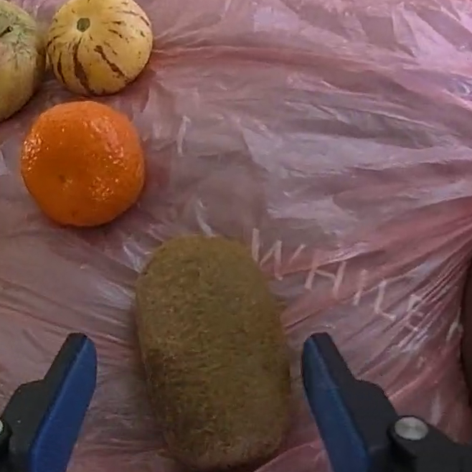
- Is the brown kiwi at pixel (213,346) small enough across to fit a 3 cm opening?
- No.
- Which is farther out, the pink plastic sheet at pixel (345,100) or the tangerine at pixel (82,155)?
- The pink plastic sheet.
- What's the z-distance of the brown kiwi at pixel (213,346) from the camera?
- 12 cm.
